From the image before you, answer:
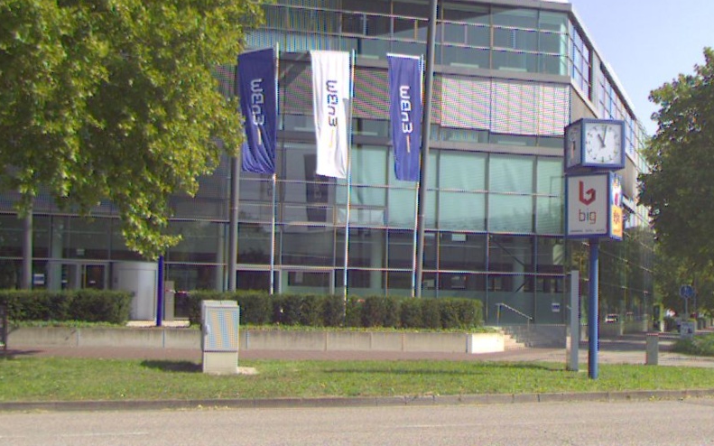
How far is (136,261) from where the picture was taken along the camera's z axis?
131 feet

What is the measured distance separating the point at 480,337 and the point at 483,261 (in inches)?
508

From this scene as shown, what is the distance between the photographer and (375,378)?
15.9m

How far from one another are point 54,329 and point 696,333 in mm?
24518

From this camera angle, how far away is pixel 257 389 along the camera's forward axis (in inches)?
568

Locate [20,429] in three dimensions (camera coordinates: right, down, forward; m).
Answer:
(-4.01, 2.37, 10.66)

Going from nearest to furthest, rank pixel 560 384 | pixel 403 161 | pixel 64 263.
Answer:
pixel 560 384 < pixel 403 161 < pixel 64 263

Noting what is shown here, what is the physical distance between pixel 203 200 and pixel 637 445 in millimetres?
40468

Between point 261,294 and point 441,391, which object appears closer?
point 441,391

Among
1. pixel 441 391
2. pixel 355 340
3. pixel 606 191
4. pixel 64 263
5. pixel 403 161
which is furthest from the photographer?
pixel 64 263

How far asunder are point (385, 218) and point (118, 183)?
25379 millimetres

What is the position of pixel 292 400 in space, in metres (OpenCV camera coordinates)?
(-1.03, 2.73, 14.09)

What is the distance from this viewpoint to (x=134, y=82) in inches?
674

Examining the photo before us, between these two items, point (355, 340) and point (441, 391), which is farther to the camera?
point (355, 340)

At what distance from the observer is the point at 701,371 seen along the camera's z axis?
64.0 feet

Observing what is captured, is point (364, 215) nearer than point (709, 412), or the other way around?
point (709, 412)

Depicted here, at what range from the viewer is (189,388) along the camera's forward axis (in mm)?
14174

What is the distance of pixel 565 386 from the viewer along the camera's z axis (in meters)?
15.8

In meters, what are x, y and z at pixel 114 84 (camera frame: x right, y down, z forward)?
(-4.87, -2.67, 18.26)

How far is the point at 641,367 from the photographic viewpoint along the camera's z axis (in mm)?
19983

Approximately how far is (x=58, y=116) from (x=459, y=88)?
31.2 meters

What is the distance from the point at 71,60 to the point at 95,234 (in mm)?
32369

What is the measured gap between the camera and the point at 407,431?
1037 centimetres
